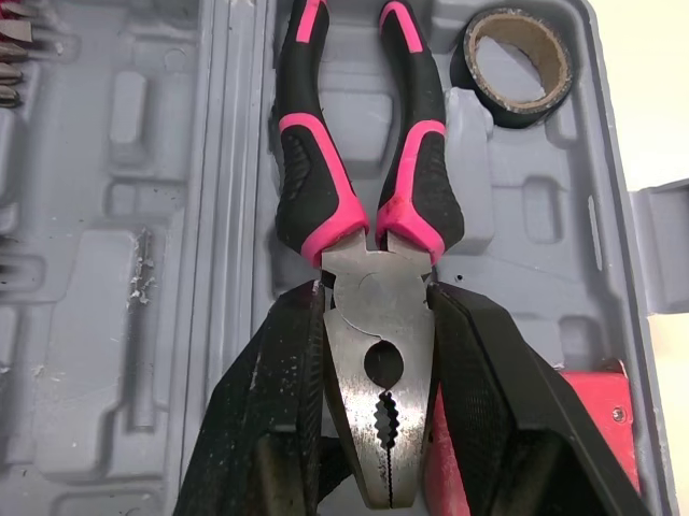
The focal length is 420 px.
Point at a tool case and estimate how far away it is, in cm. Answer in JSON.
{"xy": [144, 262], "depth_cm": 11.6}
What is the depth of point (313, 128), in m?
0.116
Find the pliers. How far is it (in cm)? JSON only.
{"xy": [379, 319], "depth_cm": 9.1}
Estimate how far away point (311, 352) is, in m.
0.071
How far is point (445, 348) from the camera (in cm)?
8.6
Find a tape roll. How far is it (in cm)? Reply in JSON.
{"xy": [515, 27], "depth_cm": 15.0}
